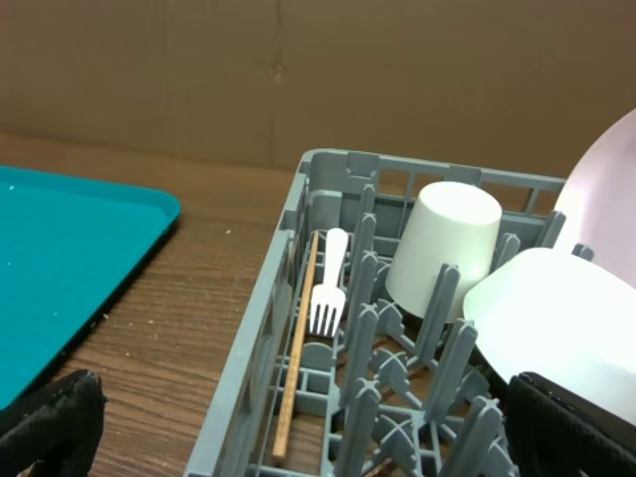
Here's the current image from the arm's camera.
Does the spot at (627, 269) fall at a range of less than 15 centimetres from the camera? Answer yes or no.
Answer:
No
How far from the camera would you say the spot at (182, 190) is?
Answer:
It's 53.4 centimetres away.
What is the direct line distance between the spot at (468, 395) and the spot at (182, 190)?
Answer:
Best guess: 40.5 centimetres.
